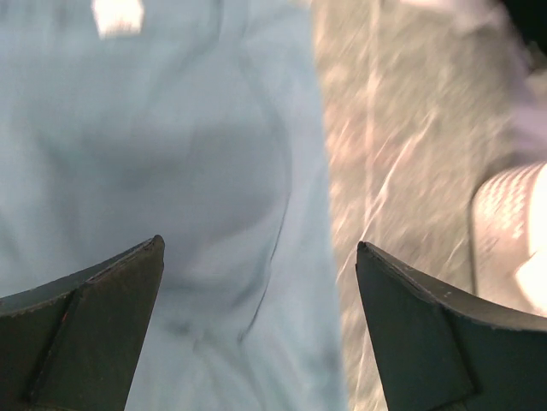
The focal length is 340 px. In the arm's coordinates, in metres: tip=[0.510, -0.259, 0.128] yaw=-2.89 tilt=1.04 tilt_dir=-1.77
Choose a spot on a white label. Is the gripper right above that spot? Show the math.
White label: at (118, 17)
Spot straight below the gripper: (173, 233)
Gap right in the image ≈ -0.041 m
Gap up in the image ≈ 0.139 m
Image right, in the arm's axes = (cos(yaw), sin(yaw)) = (cos(-2.89), sin(-2.89)) = (-0.969, -0.249)
Image up, in the arm's axes = (-sin(yaw), cos(yaw)) = (0.249, -0.969)
Move = gap right × image right + gap up × image up = -0.041 × (-0.969, -0.249) + 0.139 × (0.249, -0.969) = (0.074, -0.124) m
Target = tip + move = (0.510, -0.259) + (0.074, -0.124) = (0.584, -0.383) m
Distance to move = √(0.074² + (-0.124)²) = 0.144 m
Lined up (within 0.02 m)? 0.144 ≥ 0.02, so no
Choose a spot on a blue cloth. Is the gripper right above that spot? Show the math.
Blue cloth: at (177, 130)
Spot straight below the gripper: (173, 233)
Gap right in the image ≈ 0.000 m
Gap up in the image ≈ 0.072 m
Image right, in the arm's axes = (cos(yaw), sin(yaw)) = (cos(-2.89), sin(-2.89)) = (-0.969, -0.249)
Image up, in the arm's axes = (-sin(yaw), cos(yaw)) = (0.249, -0.969)
Move = gap right × image right + gap up × image up = 0.000 × (-0.969, -0.249) + 0.072 × (0.249, -0.969) = (0.018, -0.070) m
Target = tip + move = (0.510, -0.259) + (0.018, -0.070) = (0.528, -0.329) m
Distance to move = √(0.018² + (-0.070)²) = 0.072 m
Lined up (within 0.02 m)? 0.072 ≥ 0.02, so no
